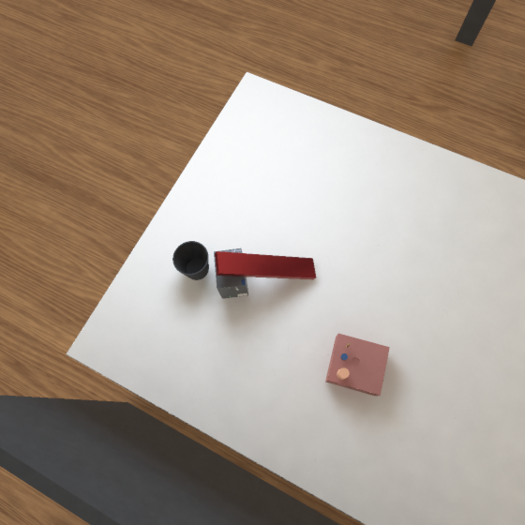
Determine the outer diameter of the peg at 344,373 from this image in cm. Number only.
2.2
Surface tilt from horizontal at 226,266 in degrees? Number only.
30
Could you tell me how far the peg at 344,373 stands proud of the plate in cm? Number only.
3.6
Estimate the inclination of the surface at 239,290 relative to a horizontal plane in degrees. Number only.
89
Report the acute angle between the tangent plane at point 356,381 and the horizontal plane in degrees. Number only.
0
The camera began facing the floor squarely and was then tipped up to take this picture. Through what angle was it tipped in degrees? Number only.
19
